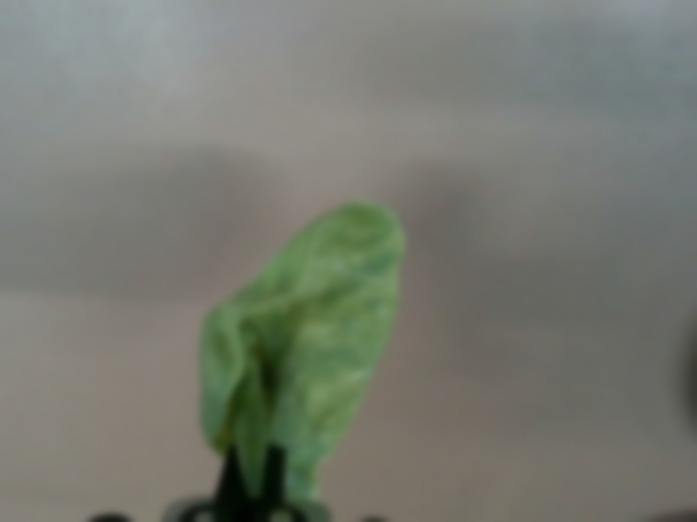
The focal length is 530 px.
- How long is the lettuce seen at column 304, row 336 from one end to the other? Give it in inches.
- 3.2 inches.
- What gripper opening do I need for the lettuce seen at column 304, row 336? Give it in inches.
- 2.1 inches.
